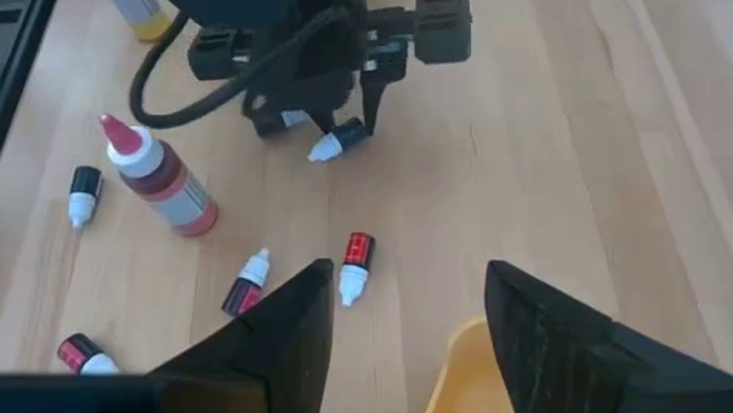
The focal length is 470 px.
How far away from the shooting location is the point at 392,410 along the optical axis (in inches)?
10.92

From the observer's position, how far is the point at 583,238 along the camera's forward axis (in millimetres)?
321

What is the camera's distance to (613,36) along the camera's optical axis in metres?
0.393

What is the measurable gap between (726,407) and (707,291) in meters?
0.319

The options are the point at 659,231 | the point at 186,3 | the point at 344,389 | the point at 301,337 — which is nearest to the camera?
the point at 301,337

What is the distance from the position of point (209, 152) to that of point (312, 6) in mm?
168

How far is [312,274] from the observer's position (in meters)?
0.095

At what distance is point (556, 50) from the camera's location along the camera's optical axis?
39.1 cm

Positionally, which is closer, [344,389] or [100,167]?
[344,389]

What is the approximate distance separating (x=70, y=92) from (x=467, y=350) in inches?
15.95

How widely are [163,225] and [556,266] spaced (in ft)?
0.932

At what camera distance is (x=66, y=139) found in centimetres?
39.2

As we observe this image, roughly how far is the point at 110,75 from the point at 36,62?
87mm

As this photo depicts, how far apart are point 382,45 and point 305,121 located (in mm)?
110

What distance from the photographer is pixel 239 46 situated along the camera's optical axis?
0.980ft

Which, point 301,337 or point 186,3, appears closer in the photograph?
point 301,337

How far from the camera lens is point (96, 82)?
1.377 ft

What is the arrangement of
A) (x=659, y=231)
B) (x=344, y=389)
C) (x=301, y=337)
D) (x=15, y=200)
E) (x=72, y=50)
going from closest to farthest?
(x=301, y=337), (x=344, y=389), (x=659, y=231), (x=15, y=200), (x=72, y=50)

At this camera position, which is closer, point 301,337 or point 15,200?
point 301,337

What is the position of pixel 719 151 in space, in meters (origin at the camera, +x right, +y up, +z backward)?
(0.261, 0.041, -0.341)

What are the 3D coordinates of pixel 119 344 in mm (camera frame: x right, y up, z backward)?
(-165, -92, -306)

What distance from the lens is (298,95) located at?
10.15 inches

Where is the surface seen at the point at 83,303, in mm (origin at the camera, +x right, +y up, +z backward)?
(-198, -68, -322)
